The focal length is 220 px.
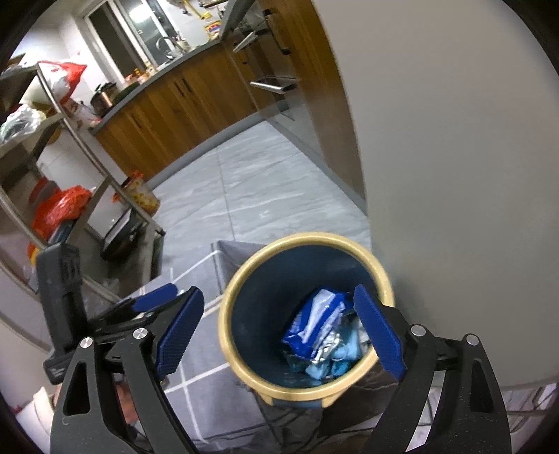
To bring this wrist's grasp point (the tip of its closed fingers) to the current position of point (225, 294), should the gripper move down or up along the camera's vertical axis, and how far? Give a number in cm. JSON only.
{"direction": "down", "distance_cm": 6.9}

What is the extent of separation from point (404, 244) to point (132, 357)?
0.260m

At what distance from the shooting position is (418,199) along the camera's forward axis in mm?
158

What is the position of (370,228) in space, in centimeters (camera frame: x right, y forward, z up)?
(13.6, 30.5, 0.3)

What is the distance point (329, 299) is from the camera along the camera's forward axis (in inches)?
15.81

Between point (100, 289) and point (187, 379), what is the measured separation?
0.443 meters

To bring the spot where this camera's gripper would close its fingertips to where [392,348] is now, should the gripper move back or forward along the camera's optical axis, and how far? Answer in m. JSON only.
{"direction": "back", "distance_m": 0.063}

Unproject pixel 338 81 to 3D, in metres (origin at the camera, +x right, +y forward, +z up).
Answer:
(0.110, 0.327, 0.285)

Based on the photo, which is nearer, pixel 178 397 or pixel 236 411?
pixel 236 411

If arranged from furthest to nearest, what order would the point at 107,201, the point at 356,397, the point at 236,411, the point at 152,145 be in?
the point at 152,145 → the point at 107,201 → the point at 356,397 → the point at 236,411

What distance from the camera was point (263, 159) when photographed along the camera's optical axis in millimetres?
1131

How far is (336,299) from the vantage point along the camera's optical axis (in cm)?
39.6

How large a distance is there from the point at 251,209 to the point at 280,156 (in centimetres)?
37.4

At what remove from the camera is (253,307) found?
1.222ft

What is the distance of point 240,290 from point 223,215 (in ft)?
2.126

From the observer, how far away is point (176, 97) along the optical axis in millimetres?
1202

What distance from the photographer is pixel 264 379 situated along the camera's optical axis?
0.776 ft

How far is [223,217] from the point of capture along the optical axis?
937 millimetres

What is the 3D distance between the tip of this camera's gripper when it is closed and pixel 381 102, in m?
0.156

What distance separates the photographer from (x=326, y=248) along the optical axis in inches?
13.52

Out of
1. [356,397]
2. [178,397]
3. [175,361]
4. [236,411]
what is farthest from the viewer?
[356,397]

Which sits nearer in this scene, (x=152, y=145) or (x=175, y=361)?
(x=175, y=361)

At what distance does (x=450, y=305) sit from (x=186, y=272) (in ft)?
1.638

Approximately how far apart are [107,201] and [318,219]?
52.42 inches

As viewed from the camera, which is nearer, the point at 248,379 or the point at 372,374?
the point at 248,379

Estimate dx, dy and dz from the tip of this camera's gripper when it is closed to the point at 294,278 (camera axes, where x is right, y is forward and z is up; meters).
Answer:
(0.026, 0.288, -0.059)

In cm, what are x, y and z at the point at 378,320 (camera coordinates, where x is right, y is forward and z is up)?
(4.3, 8.3, -4.0)
